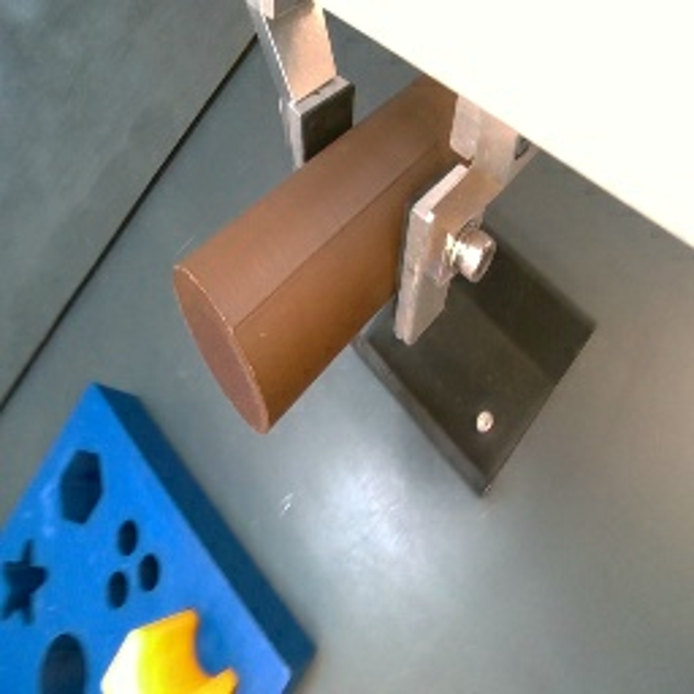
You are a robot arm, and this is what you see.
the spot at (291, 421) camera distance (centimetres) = 33.7
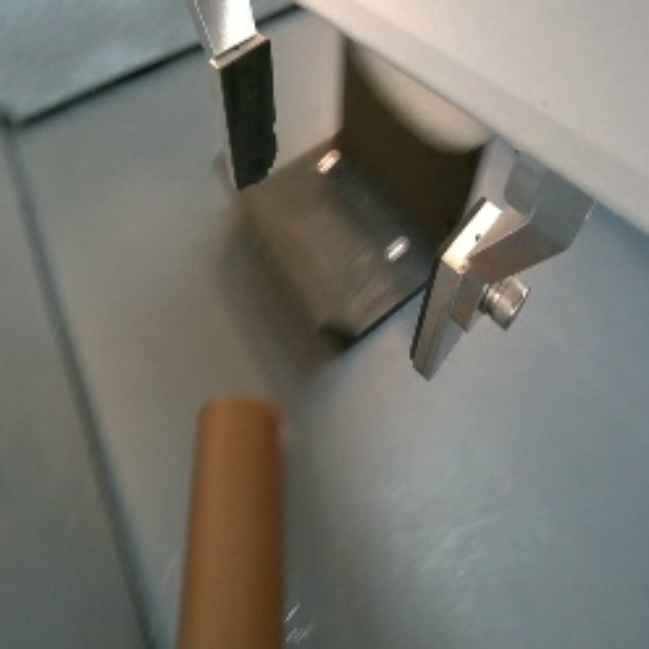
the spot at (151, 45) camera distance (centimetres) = 35.5
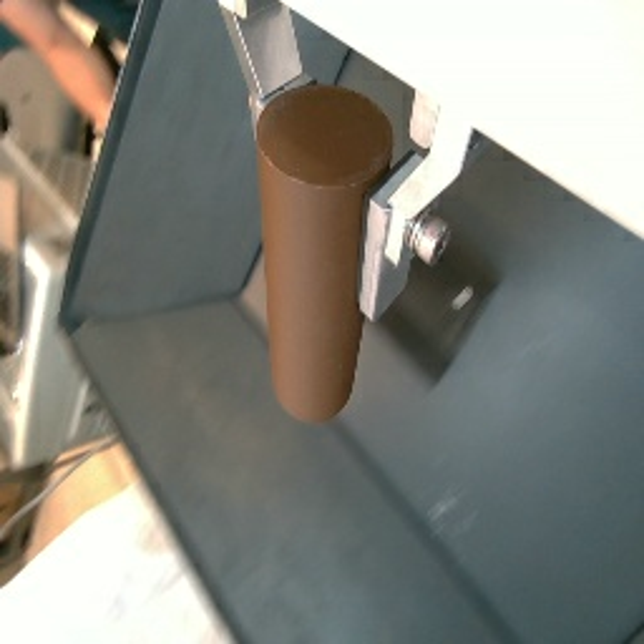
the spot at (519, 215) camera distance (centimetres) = 40.5
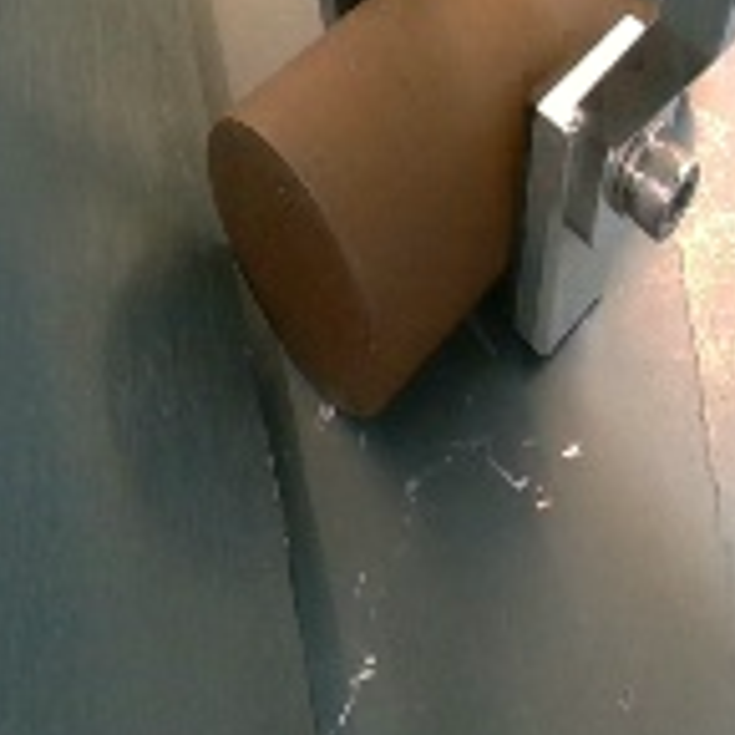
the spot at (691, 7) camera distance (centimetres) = 10.7
